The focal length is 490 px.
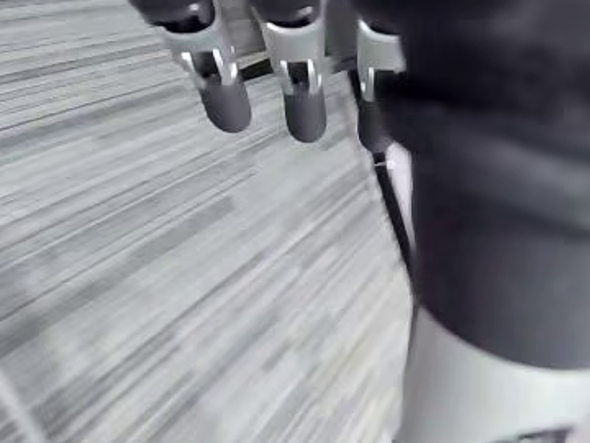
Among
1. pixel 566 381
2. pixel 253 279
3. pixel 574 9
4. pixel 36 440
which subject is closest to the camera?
pixel 574 9

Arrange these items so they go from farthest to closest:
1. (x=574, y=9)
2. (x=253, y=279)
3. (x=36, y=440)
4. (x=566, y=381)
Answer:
(x=253, y=279) > (x=36, y=440) > (x=566, y=381) > (x=574, y=9)

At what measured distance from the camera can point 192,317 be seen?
0.793 metres

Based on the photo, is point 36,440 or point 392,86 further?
point 36,440

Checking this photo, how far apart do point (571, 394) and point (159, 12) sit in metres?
0.096

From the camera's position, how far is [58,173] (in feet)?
2.157

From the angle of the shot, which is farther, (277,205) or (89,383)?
(277,205)

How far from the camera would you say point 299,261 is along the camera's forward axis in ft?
3.270

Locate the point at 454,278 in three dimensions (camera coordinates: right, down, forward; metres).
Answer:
(0.021, 0.007, 0.063)

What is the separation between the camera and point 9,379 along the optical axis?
60.3 centimetres

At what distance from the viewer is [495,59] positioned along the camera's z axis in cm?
4.7

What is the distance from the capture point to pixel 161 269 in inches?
29.86

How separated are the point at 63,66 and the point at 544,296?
719 mm

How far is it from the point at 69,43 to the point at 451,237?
72.7 centimetres

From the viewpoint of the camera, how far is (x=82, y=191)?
2.224 ft

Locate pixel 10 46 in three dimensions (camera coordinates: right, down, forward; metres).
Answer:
(-0.323, -0.202, 0.628)

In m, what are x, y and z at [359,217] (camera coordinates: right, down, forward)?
(0.159, -0.010, 1.194)

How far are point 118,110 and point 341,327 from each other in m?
0.636

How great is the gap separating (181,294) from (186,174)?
0.602 feet

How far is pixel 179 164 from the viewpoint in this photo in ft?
2.610

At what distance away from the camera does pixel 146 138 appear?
755 mm

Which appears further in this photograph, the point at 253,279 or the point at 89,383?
the point at 253,279

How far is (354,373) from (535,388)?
1.112 m
